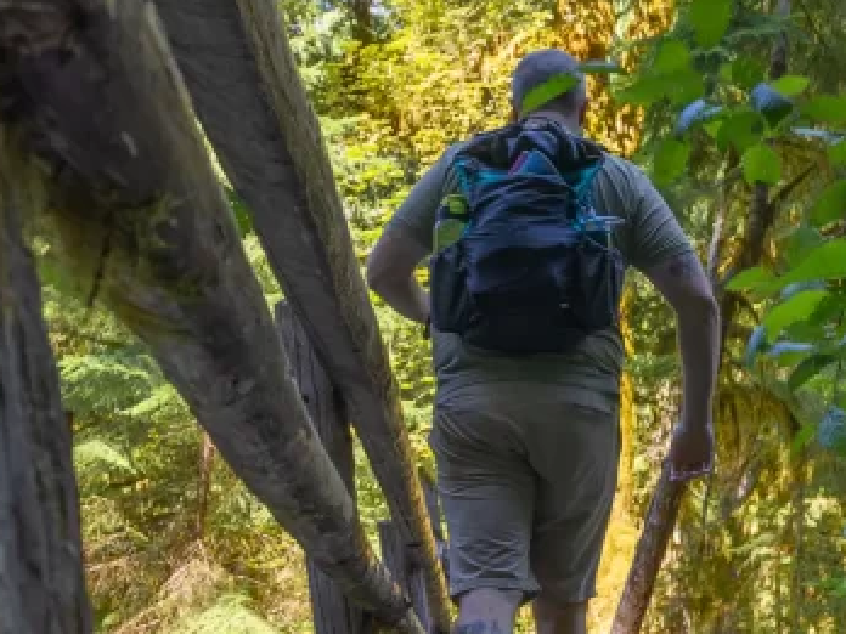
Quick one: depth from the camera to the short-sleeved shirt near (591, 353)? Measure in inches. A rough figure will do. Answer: 132 in
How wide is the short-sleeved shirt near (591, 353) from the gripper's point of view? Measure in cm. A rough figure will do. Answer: 62 cm
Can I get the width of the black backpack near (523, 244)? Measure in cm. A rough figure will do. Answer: 38 cm
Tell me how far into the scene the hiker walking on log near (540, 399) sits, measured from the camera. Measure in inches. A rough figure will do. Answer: 130 in
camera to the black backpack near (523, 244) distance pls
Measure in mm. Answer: 3195 mm
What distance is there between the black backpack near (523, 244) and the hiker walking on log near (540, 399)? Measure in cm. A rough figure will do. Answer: 33 cm
